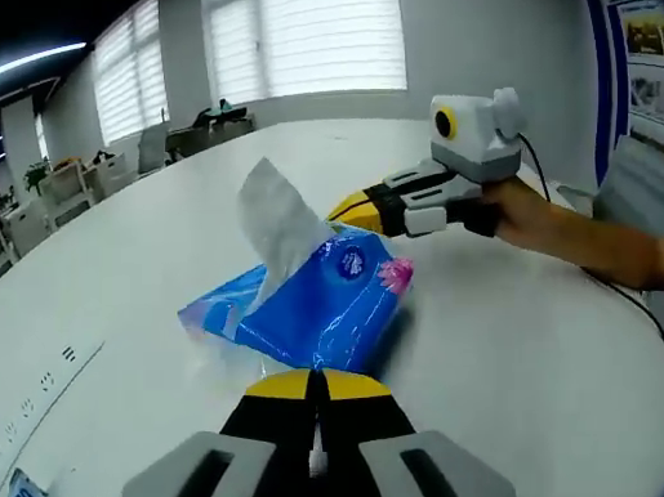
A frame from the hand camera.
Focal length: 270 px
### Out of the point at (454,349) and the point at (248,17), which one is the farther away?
The point at (248,17).

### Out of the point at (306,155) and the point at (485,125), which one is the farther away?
The point at (306,155).

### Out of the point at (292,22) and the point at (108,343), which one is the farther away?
The point at (292,22).

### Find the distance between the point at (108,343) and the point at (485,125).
Approx. 383 millimetres.

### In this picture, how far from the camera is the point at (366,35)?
Approx. 1509 millimetres.

